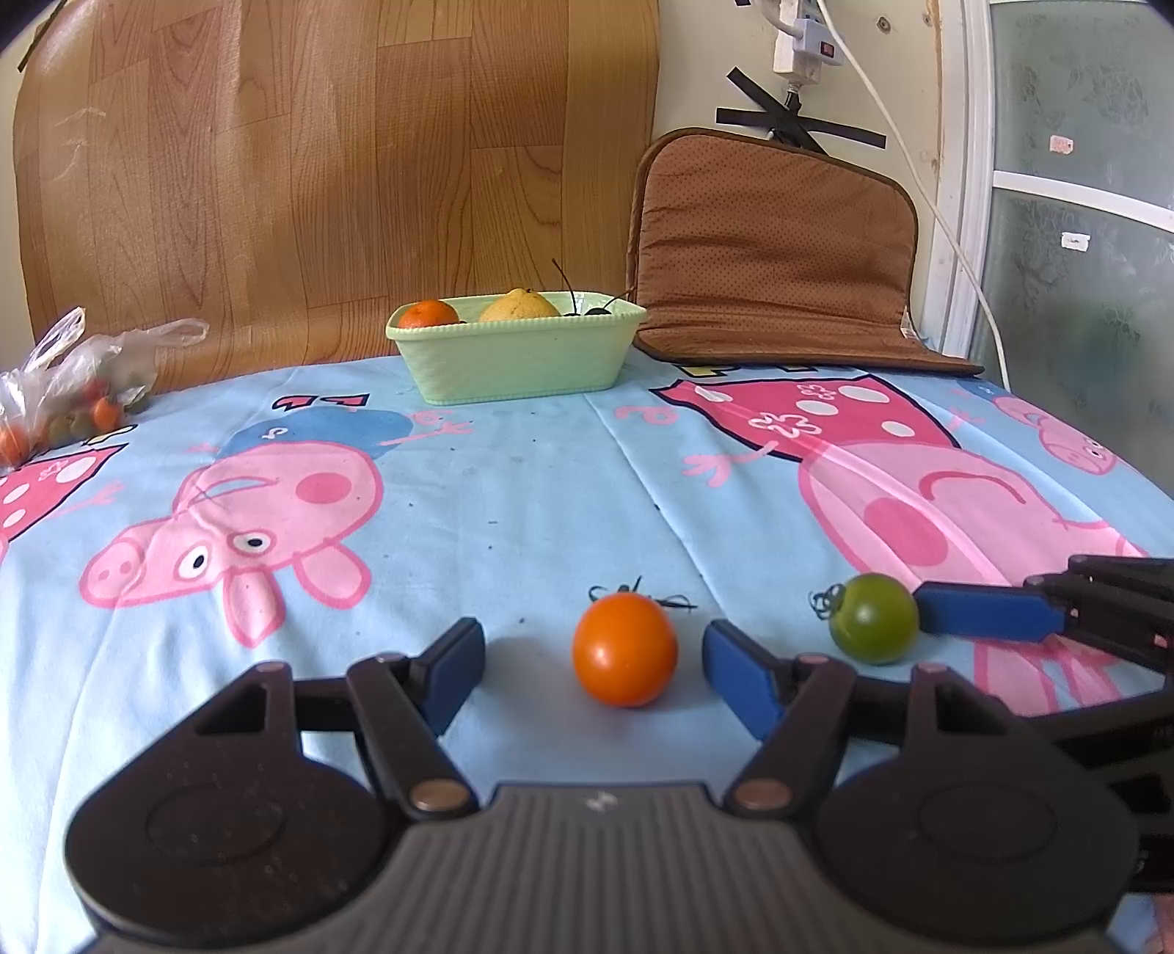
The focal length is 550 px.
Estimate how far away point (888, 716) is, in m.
0.083
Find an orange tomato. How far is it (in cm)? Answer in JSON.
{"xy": [624, 650], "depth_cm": 13.4}
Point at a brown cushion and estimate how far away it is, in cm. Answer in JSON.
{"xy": [778, 250], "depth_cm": 52.1}
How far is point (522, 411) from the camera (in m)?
0.320
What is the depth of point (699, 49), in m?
0.410
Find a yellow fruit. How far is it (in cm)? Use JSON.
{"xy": [519, 305], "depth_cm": 35.6}
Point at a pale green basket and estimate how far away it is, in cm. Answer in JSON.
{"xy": [514, 351], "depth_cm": 31.8}
